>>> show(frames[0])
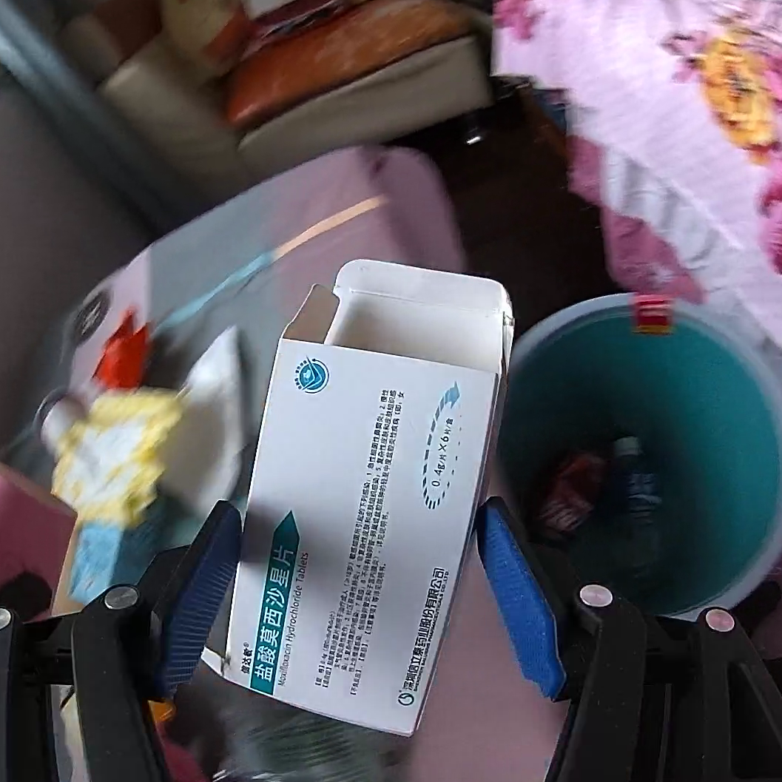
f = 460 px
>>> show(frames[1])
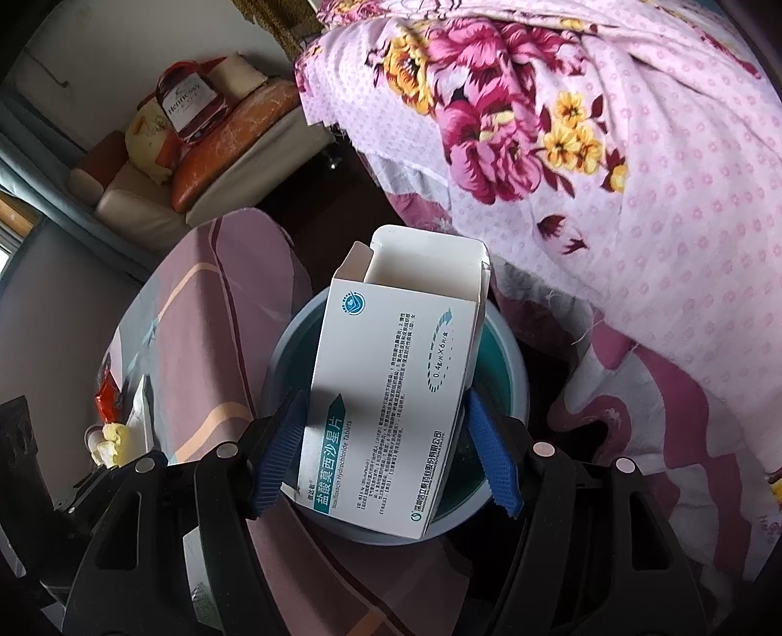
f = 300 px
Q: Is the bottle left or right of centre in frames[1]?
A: left
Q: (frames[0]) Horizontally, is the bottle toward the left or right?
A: right
